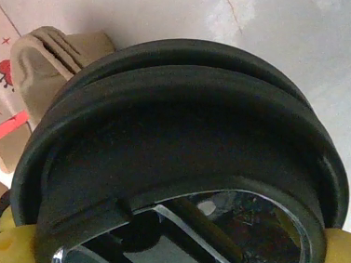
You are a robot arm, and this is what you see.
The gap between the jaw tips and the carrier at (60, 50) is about 164mm.
